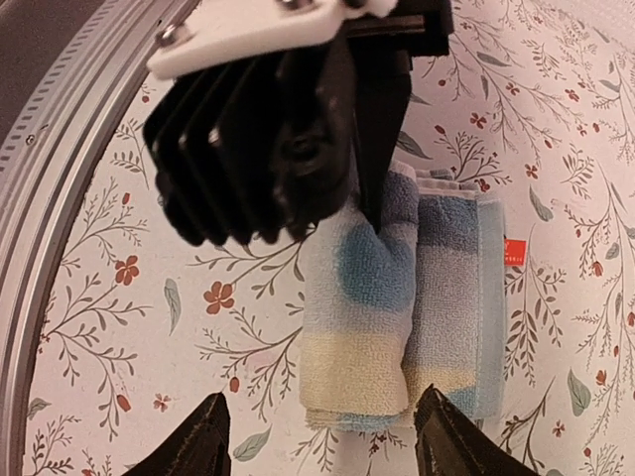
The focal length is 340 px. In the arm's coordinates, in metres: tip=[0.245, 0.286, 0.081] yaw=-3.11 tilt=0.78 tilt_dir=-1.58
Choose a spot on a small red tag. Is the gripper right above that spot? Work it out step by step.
Small red tag: pixel (514, 247)
Going straight down, the gripper lands at: (321, 397)
Error right in the picture ≈ 0.125 m
Error up in the picture ≈ 0.072 m
Picture right, in the arm's axes = (cos(yaw), sin(yaw)) = (cos(-3.11), sin(-3.11)) = (-1.000, -0.032)
Picture up, in the arm's axes = (-sin(yaw), cos(yaw)) = (0.032, -1.000)
Move = error right × picture right + error up × picture up = 0.125 × (-1.000, -0.032) + 0.072 × (0.032, -1.000) = (-0.123, -0.076) m
Target = tip + move = (0.245, 0.286) + (-0.123, -0.076) = (0.122, 0.210) m
Length of the move = √((-0.123)² + (-0.076)²) = 0.145 m
Lined up (within 0.02 m)? 0.145 ≥ 0.02, so no
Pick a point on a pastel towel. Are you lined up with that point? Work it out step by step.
Pastel towel: pixel (360, 270)
Going straight down, the gripper lands at: (321, 397)
Error right in the picture ≈ 0.017 m
Error up in the picture ≈ 0.051 m
Picture right, in the arm's axes = (cos(yaw), sin(yaw)) = (cos(-3.11), sin(-3.11)) = (-1.000, -0.032)
Picture up, in the arm's axes = (-sin(yaw), cos(yaw)) = (0.032, -1.000)
Move = error right × picture right + error up × picture up = 0.017 × (-1.000, -0.032) + 0.051 × (0.032, -1.000) = (-0.015, -0.052) m
Target = tip + move = (0.245, 0.286) + (-0.015, -0.052) = (0.230, 0.234) m
Length of the move = √((-0.015)² + (-0.052)²) = 0.054 m
Lined up (within 0.02 m)? 0.054 ≥ 0.02, so no
